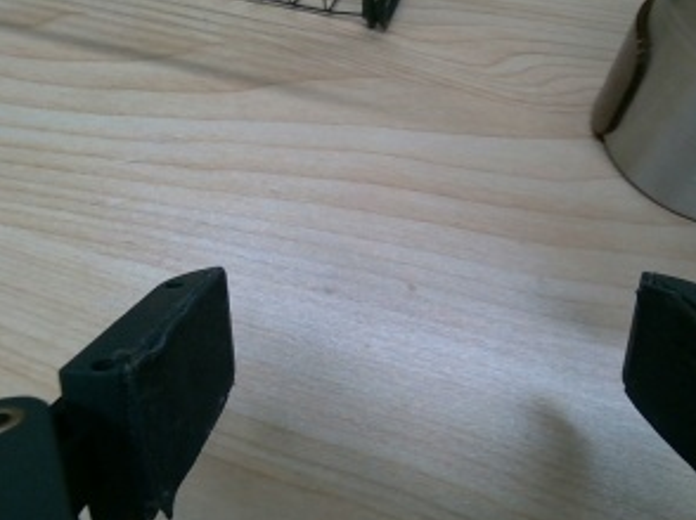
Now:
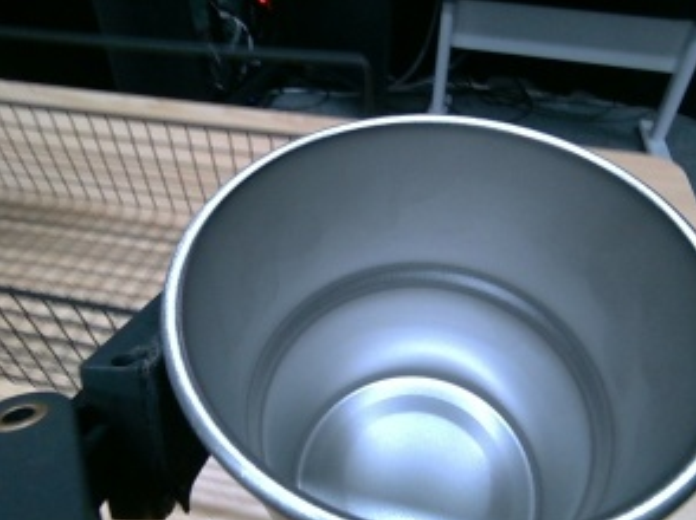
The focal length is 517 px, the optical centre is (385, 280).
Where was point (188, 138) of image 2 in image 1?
out of view
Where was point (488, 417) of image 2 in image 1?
out of view
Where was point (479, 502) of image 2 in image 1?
out of view
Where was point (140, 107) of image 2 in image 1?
out of view
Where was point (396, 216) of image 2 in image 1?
out of view
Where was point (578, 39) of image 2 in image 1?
out of view
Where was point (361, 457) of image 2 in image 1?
out of view
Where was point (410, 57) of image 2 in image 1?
out of view
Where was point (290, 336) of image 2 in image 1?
out of view
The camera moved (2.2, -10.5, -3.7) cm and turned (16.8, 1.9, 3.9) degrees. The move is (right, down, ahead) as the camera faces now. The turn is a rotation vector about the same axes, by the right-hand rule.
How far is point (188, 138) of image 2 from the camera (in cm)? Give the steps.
Same point in image 1: out of view, so can't triangulate
Depth ≈ 42.7 cm
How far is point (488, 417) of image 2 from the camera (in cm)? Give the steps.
Same point in image 1: out of view, so can't triangulate
Depth ≈ 12.6 cm
